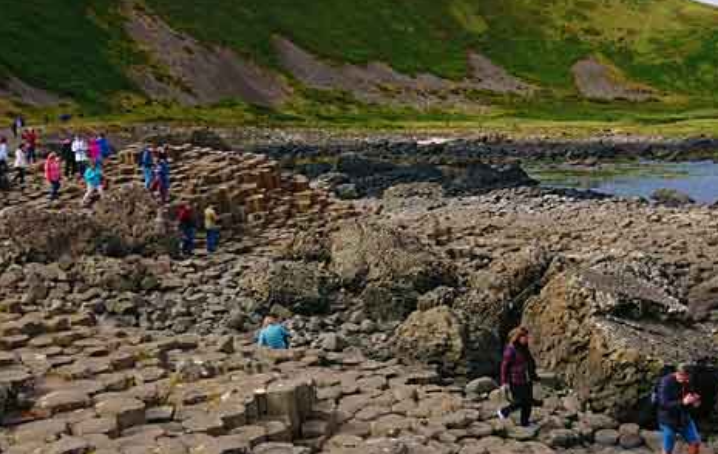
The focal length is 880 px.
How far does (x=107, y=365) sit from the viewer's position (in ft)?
45.9

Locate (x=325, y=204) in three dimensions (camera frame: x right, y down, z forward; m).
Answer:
(-1.16, -0.81, 32.28)

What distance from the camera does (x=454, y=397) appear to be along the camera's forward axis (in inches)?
544

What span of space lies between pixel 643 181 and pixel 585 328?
44.9 m

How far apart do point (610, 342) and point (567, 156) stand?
63117mm

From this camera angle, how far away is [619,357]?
15.4 meters

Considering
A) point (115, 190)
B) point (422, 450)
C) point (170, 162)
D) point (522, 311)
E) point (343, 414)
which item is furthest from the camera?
point (170, 162)

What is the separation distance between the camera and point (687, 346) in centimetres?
1599

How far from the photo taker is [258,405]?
457 inches

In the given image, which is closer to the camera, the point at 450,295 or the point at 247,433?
the point at 247,433

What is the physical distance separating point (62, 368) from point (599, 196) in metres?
34.9

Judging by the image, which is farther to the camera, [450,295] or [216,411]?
[450,295]

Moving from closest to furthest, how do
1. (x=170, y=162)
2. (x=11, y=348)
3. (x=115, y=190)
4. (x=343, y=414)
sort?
(x=343, y=414) < (x=11, y=348) < (x=115, y=190) < (x=170, y=162)

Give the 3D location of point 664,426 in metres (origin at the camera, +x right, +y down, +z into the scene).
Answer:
(4.42, 2.90, 12.45)

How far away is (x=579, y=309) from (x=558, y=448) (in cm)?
478

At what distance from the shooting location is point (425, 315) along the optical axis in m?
17.6

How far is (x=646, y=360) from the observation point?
1515 cm

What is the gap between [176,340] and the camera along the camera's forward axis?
16.2 meters

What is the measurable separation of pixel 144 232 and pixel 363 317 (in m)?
8.50

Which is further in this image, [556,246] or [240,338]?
[556,246]

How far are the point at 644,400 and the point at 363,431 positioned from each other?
5.81 metres

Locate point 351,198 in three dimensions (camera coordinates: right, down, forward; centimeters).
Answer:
(-31, -147, 4559)

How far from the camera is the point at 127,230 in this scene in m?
26.0
